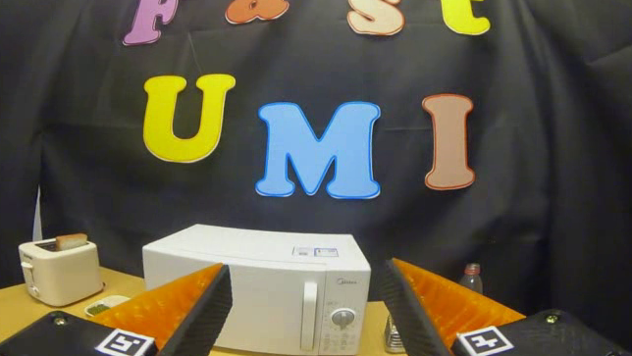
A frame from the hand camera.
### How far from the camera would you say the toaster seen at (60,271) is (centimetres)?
Maybe 53.8 centimetres.

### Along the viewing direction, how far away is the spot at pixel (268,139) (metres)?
It's roughly 0.868 metres from the lens.

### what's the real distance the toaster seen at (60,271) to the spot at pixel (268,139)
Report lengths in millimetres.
Looks like 683 millimetres.

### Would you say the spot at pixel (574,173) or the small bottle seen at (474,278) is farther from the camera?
The more distant is the spot at pixel (574,173).

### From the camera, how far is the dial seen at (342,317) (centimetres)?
Looks like 49.0 centimetres.

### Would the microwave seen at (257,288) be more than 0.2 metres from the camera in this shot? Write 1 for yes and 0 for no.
1

